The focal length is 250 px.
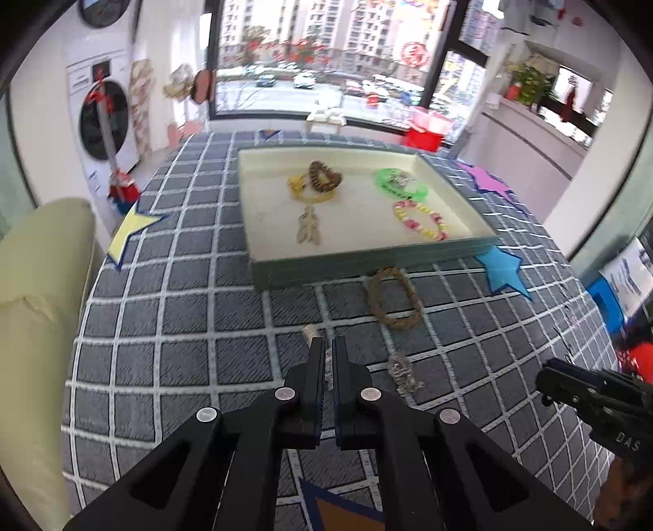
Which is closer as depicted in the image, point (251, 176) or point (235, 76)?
point (251, 176)

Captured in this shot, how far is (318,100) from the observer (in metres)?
1.633

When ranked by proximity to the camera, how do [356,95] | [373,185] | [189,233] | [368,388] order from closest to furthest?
[368,388] < [189,233] < [373,185] < [356,95]

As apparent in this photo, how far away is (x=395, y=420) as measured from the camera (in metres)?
0.064

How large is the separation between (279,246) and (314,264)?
0.176 feet

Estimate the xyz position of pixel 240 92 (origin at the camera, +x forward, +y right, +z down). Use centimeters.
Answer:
(147.0, -68.5, -145.2)

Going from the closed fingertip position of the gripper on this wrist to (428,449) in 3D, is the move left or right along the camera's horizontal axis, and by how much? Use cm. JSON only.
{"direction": "right", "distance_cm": 3.1}

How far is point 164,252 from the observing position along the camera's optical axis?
199 mm

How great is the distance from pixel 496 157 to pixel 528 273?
6.146 feet

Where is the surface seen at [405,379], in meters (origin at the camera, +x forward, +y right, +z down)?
(0.163, 0.054, 0.071)

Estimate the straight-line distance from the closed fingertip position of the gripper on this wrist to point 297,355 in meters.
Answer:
0.045

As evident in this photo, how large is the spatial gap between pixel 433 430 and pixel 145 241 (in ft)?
0.894

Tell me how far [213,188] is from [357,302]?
21.9 cm

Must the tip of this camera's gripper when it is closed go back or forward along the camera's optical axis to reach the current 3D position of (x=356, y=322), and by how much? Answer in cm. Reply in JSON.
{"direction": "forward", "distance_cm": 5.9}

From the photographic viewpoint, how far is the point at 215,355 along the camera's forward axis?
153 mm

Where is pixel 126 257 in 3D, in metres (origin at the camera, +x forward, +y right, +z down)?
(0.186, -0.198, -0.021)

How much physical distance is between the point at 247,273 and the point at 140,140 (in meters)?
1.836

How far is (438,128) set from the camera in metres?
1.540

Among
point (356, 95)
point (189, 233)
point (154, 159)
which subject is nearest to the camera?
point (189, 233)

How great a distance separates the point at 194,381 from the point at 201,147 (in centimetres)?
37.1

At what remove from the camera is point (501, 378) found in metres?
0.174

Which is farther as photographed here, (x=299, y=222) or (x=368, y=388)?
(x=299, y=222)

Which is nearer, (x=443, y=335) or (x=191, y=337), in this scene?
(x=191, y=337)

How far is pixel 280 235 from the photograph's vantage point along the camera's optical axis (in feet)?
0.759

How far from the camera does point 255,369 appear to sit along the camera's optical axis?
0.504 ft

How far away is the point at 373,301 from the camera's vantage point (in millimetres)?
201

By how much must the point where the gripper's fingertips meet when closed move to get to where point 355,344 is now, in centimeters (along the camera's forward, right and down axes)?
(4.8, 1.9, 1.2)
